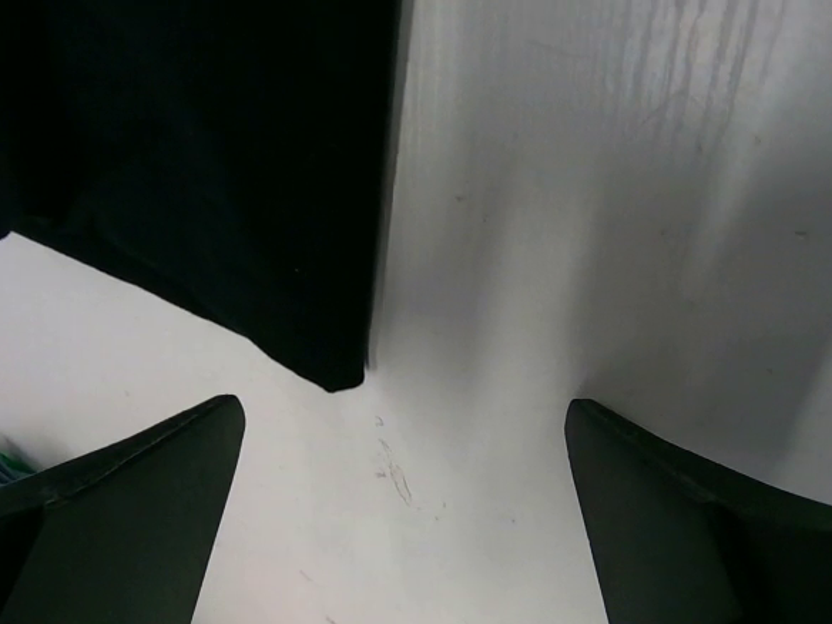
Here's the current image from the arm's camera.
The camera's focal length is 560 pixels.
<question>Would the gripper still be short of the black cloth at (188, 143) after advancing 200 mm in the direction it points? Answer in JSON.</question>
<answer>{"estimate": false}</answer>
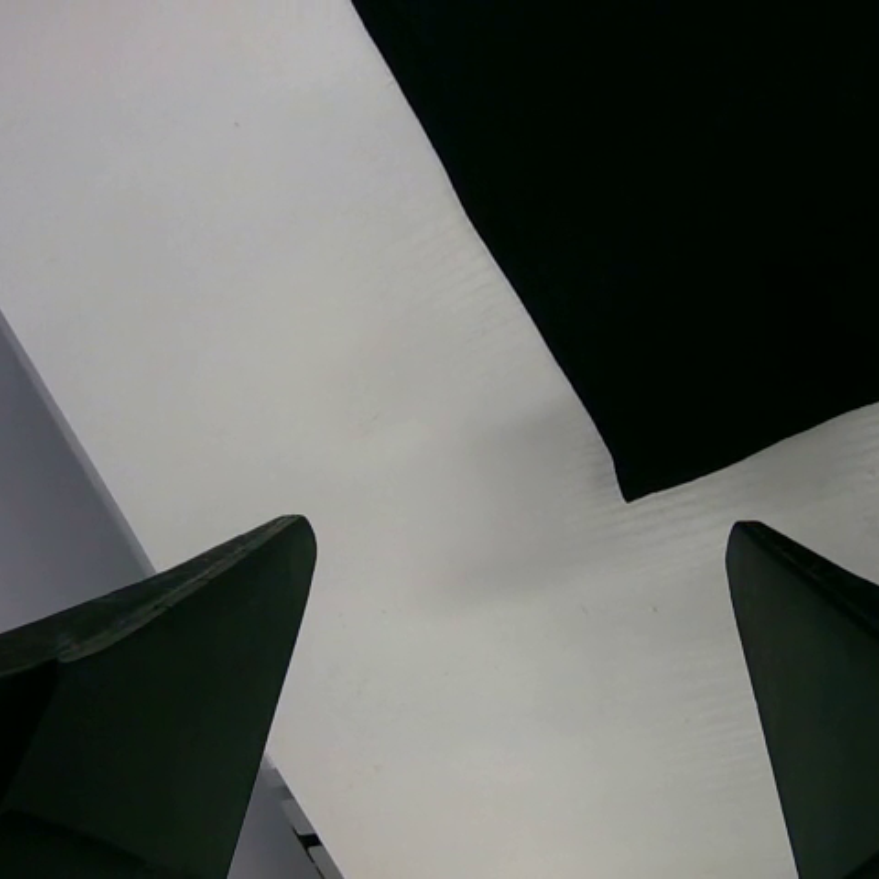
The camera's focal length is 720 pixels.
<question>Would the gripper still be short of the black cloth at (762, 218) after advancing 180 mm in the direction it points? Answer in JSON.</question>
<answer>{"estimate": false}</answer>
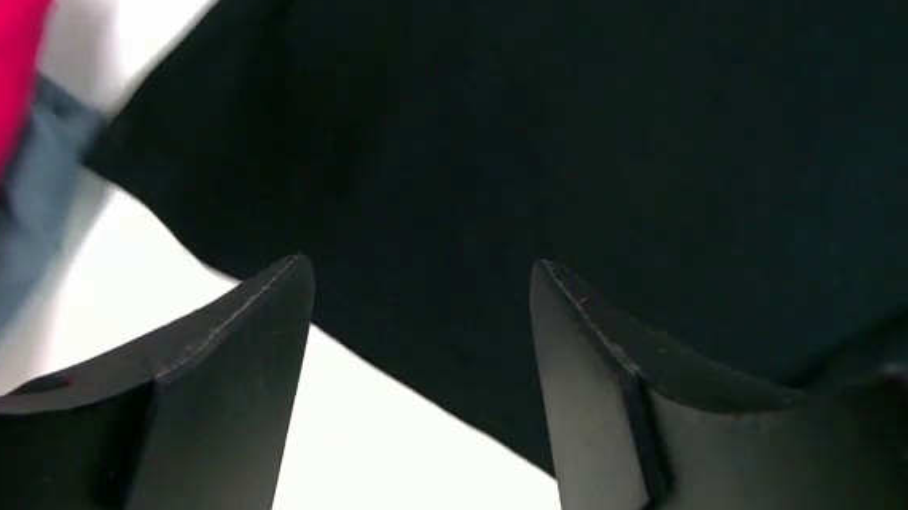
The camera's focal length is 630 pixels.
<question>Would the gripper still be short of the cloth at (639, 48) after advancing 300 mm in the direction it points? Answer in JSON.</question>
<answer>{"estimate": false}</answer>
